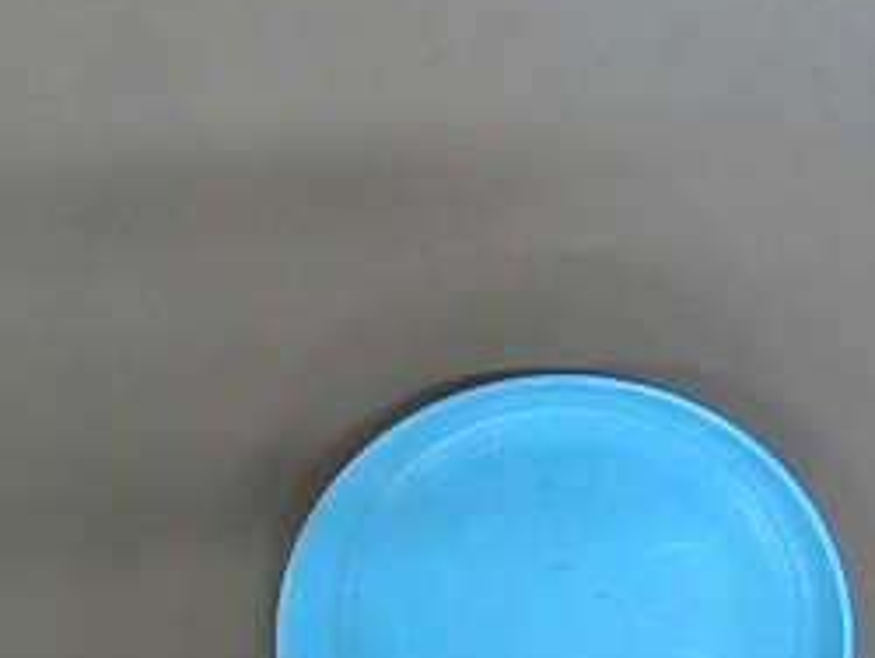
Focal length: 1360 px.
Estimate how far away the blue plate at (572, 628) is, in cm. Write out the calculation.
Real size ≈ 19.7 cm
Opposite edges: (278, 640), (852, 640)
Apparent size = 852 − 278 = 574 px
Depth = focal length × real size ÷ apparent size = 1360 × 19.7 ÷ 574 = 46.7 cm
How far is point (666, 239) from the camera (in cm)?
45.4
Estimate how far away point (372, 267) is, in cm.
45.6
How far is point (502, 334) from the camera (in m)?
0.462
